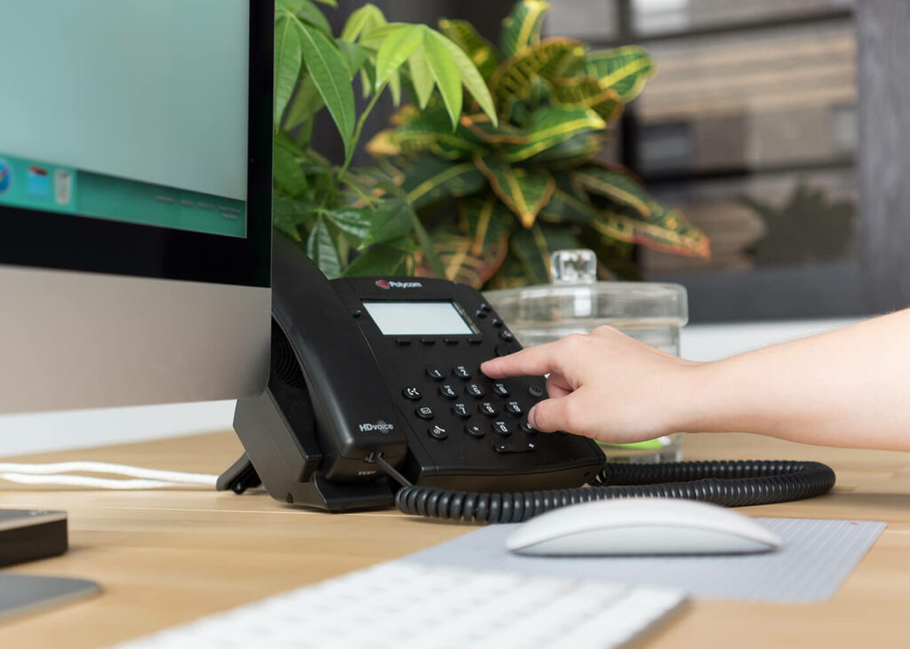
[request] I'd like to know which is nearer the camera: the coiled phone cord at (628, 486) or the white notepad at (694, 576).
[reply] Closer: the white notepad
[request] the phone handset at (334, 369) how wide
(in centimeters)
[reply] Somewhere near 3.9 cm.
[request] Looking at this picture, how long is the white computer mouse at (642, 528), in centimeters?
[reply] 11.3 cm or so.
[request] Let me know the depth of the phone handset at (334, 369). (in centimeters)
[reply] I'd say 77.9 cm.
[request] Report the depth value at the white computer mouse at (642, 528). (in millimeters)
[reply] I'd estimate 611 mm.
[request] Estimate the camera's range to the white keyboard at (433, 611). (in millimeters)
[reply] Roughly 526 mm.
